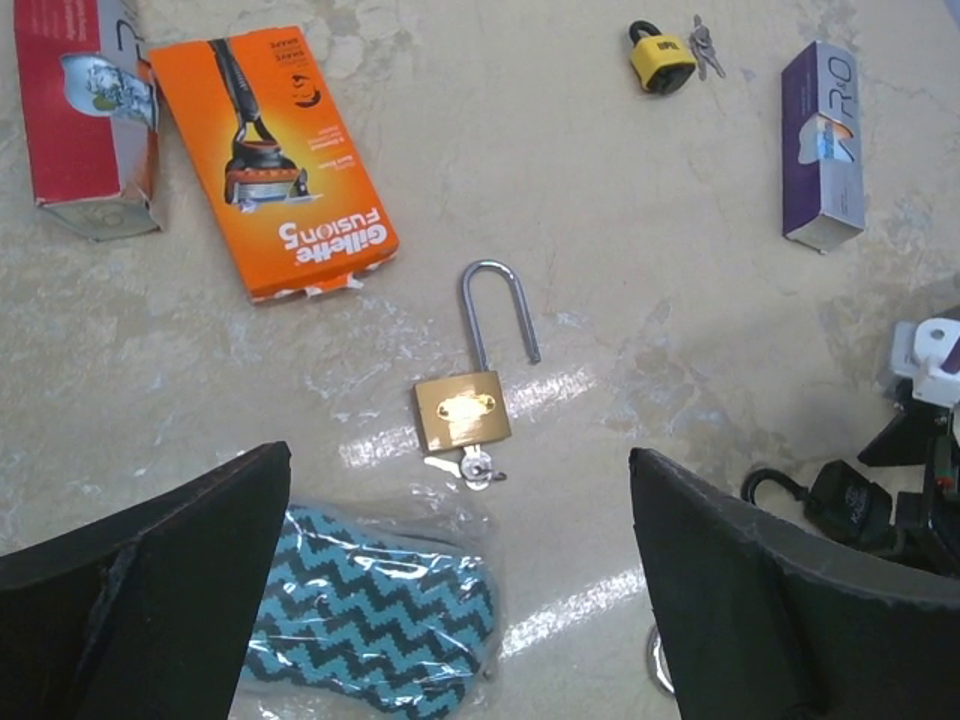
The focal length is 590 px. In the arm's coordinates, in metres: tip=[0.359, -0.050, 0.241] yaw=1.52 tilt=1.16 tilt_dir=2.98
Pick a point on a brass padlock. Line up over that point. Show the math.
Brass padlock: pixel (465, 416)
Spot straight below the gripper: (385, 512)
Error right in the image ≈ 0.047 m
Error up in the image ≈ 0.060 m
Image right, in the arm's axes = (cos(yaw), sin(yaw)) = (cos(1.52), sin(1.52)) = (0.051, 0.999)
Image up, in the arm's axes = (-sin(yaw), cos(yaw)) = (-0.999, 0.051)
Move = error right × image right + error up × image up = 0.047 × (0.051, 0.999) + 0.060 × (-0.999, 0.051) = (-0.058, 0.050) m
Goal = tip + move = (0.359, -0.050) + (-0.058, 0.050) = (0.301, 0.000) m
Length of the move = √((-0.058)² + 0.050²) = 0.077 m
Lined up before moving (within 0.02 m)? 0.077 ≥ 0.02, so no
